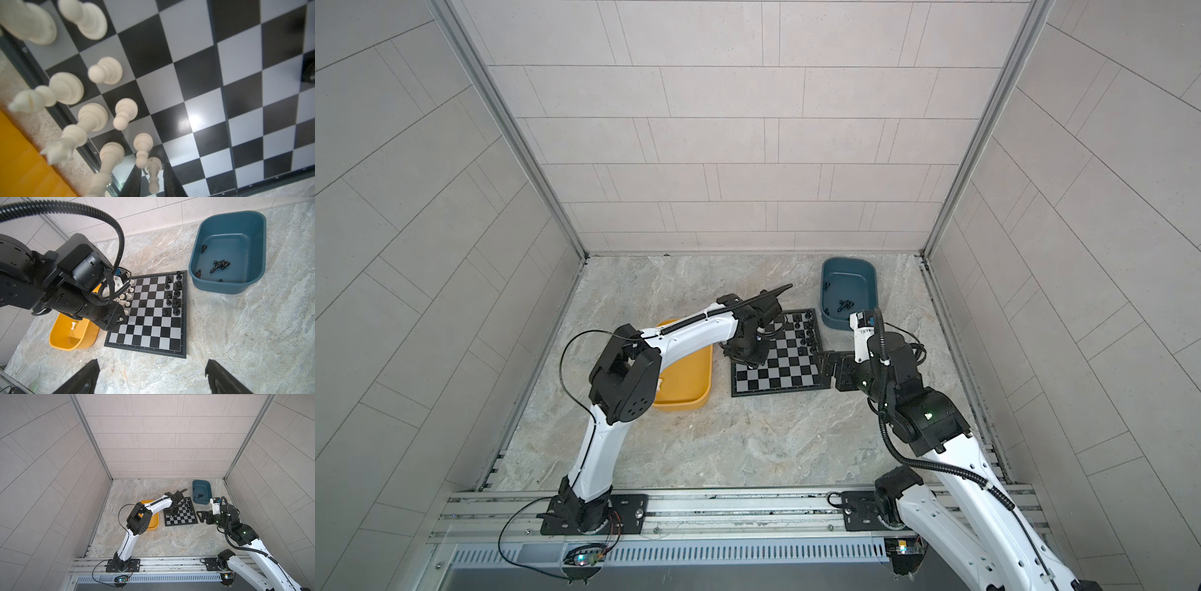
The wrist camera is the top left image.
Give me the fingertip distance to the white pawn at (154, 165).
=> The fingertips are 0.4 centimeters from the white pawn at (154, 165).
